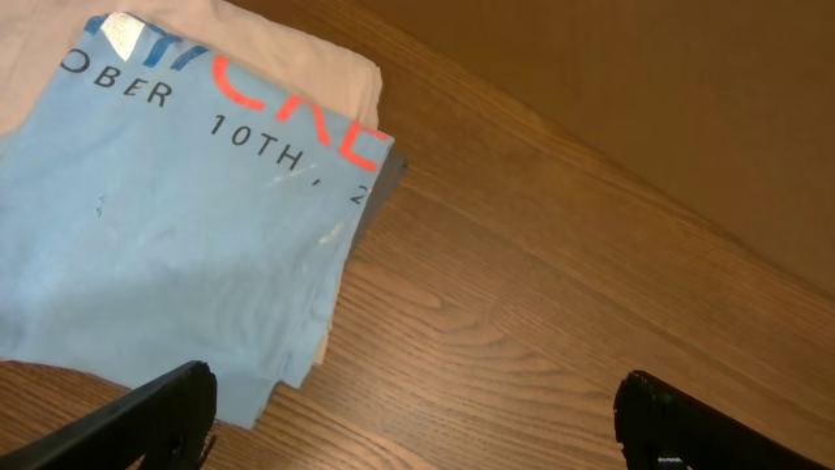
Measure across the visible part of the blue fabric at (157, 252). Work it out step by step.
Physical size ≈ 19.9 cm
Edges: (116, 382), (213, 80)
Size in the image = √((213 − 116)² + (382 − 80)²) = 317 px
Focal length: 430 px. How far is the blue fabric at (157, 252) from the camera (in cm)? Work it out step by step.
Depth = focal length × physical size / size in the image = 430 × 19.9 / 317 = 27.0 cm
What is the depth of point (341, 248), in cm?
29.7
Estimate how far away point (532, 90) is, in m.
0.46
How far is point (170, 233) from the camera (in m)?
0.26
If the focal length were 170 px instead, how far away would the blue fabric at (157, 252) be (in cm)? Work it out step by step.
Depth = focal length × physical size / size in the image = 170 × 19.9 / 317 = 10.7 cm
